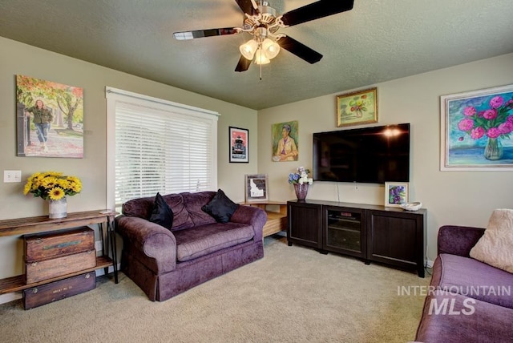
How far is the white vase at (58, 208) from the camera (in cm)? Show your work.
Opposite edges: (61, 198), (60, 218)
True size ≈ 19.7 cm
Size in the image = √((61 - 60)² + (218 - 198)²) = 20 px
Focal length ≈ 240 px
Depth = focal length · true size / size in the image = 240 · 19.7 / 20 = 236.4 cm
